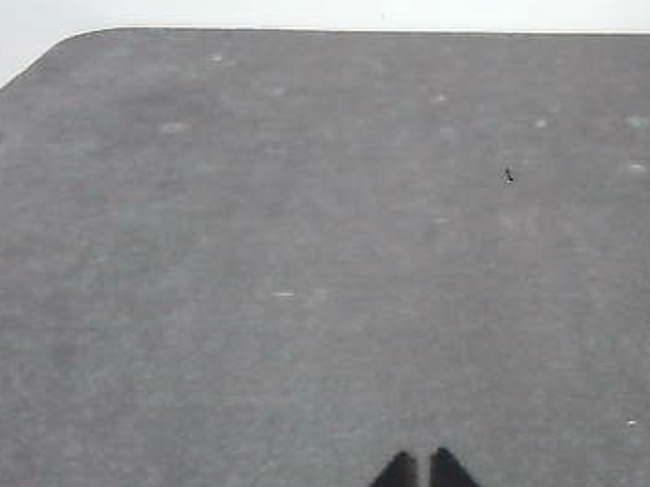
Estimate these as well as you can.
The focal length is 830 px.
How far away from the viewer does point (344, 141) sit?
Answer: 519 mm
How far away from the viewer does point (143, 166) sit?
Answer: 497 mm
How far away from the viewer does point (170, 172) sit?
Answer: 491 mm
How far away from the viewer does point (400, 484) sit?
Answer: 109 mm
